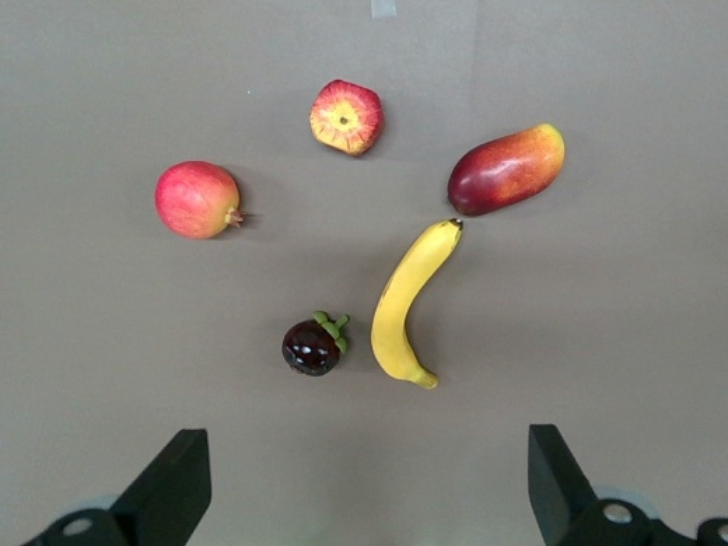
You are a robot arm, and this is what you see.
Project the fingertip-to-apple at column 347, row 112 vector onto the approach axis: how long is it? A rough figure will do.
34 cm.

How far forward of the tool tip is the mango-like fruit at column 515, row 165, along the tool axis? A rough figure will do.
34 cm.

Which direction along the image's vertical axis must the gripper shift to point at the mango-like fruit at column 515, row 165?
Up.

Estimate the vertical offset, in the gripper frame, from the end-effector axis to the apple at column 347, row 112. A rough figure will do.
14 cm up.

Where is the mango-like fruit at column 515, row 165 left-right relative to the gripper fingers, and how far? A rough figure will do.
11 cm to the right.

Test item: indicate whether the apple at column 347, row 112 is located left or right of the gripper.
Left.

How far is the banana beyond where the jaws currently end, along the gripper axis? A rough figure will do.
39 cm.

